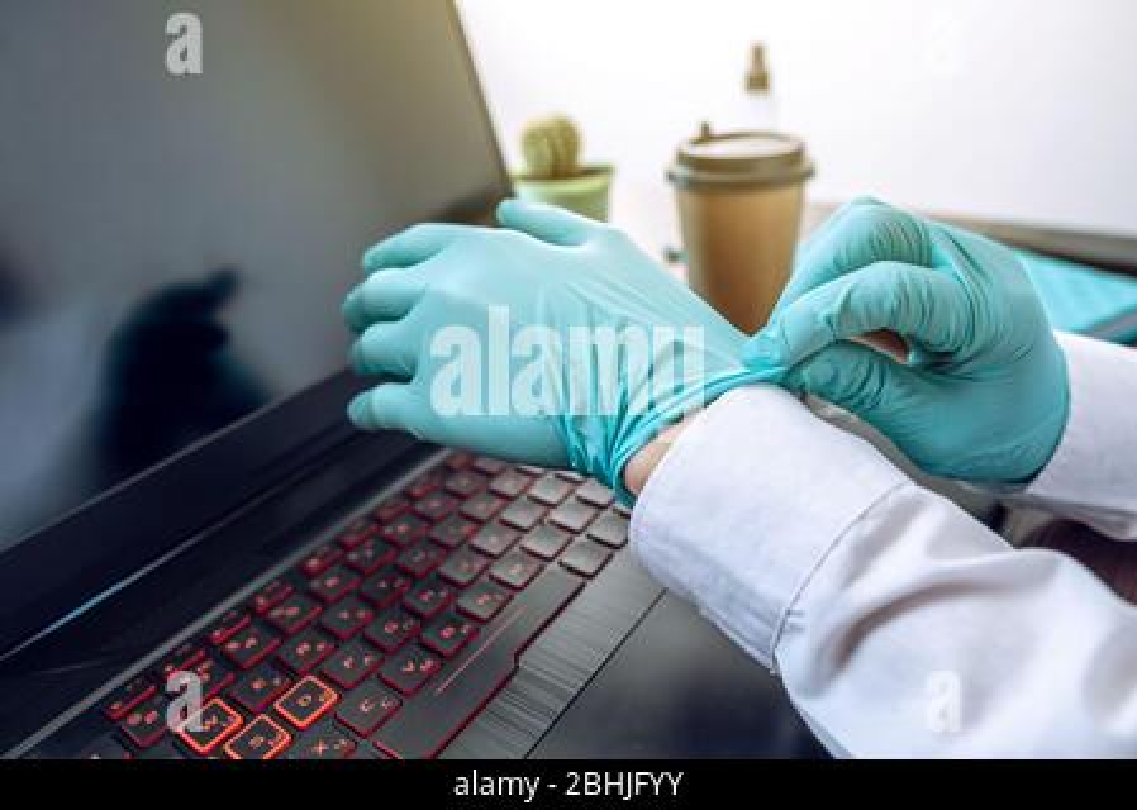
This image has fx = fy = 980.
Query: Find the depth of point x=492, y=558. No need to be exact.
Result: Its depth is about 17 in.
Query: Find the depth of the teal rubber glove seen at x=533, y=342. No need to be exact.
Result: Its depth is about 17 in.
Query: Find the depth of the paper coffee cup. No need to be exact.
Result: Its depth is about 22 in.
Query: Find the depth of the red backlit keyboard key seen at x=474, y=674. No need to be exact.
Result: Its depth is about 15 in.
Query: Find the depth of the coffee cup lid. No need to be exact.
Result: Its depth is about 21 in.
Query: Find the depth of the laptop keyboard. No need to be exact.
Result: Its depth is about 16 in.
